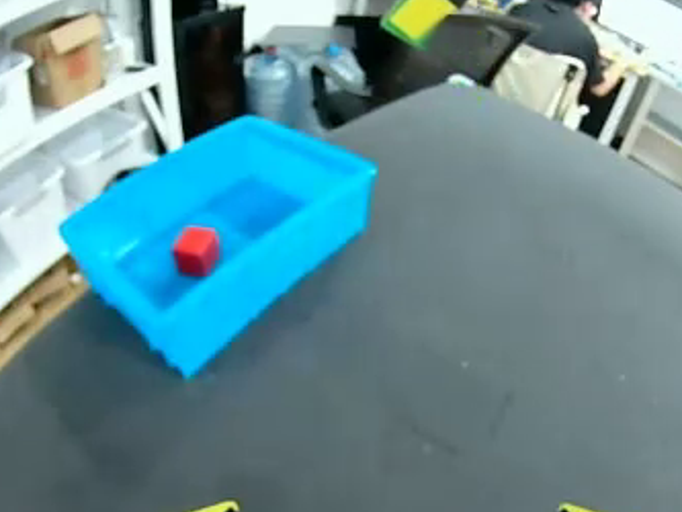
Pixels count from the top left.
### So is pixel (617, 113) further from the camera than 0.8 m, would you say? (yes/no)
yes

### distance pixel (617, 113) and pixel (406, 136)
Measure in meters. Leave out the unit.
1.983

### Compute the norm of the vector from pixel (322, 373) to pixel (144, 340). Measure in meters. Leave out the unit.
0.146

### how much further back is pixel (406, 136) compared to pixel (144, 340)
Measure in meters. Leave out the unit.
0.271

### How far back from the lens is pixel (455, 392)? Measure in meters. Leave out the unit.
0.292

